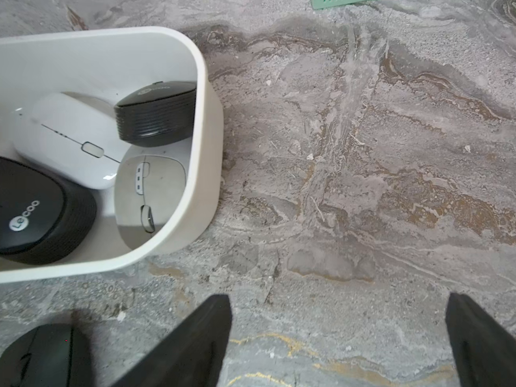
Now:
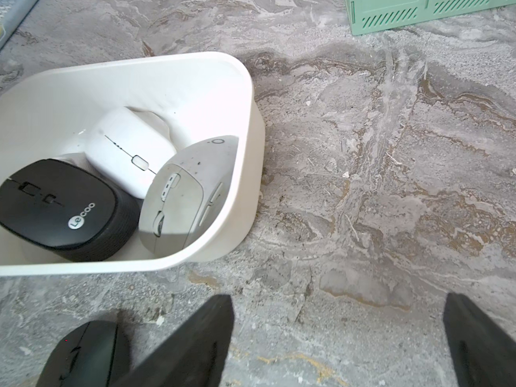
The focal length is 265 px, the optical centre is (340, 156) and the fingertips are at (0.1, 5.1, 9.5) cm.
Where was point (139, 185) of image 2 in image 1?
[92, 174]
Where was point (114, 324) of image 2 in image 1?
[69, 325]
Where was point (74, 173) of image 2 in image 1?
[7, 167]
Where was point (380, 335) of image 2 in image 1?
[346, 306]
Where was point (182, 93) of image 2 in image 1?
[125, 74]
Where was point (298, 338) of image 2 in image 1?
[269, 318]
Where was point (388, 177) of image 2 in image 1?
[351, 157]
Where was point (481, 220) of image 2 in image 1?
[436, 195]
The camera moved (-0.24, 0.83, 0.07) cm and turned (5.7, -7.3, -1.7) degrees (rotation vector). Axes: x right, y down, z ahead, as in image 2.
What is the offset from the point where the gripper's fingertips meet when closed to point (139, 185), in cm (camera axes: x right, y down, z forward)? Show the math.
Same point in image 1: (92, 174)
Lens distortion: small
Corrected for the turn = (92, 174) rotated by (-5.7, 7.3, 1.7) degrees = (146, 191)
Shift in x = 146 - 139 = 7 px, too small to triangulate
Depth by eye ≈ 24.4 cm
Right of the camera ≈ -18.5 cm
Down from the camera ≈ 2.5 cm
From the fingertips = (right, down, depth) - fingertips = (-18.5, 2.5, 24.4) - (0.1, 5.1, 9.5) = (-18.6, -2.6, 14.9) cm
Between the fingers? no
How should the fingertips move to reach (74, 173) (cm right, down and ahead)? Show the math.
Same point in image 1: (7, 167)
Lens distortion: small
Corrected for the turn = (7, 167) rotated by (-5.7, 7.3, 1.7) degrees = (80, 182)
Shift in y = 182 - 173 = 9 px, too small to triangulate
Depth by eye ≈ 22.4 cm
Right of the camera = (x - centre x) × depth / focal length = (74 - 340) × 22.4 / 265 = -22.5 cm
Down from the camera = (y - centre y) × depth / focal length = (173 - 156) × 22.4 / 265 = 1.4 cm
From the fingertips = (right, down, depth) - fingertips = (-22.5, 1.4, 22.4) - (0.1, 5.1, 9.5) = (-22.6, -3.7, 12.9) cm
Between the fingers? no
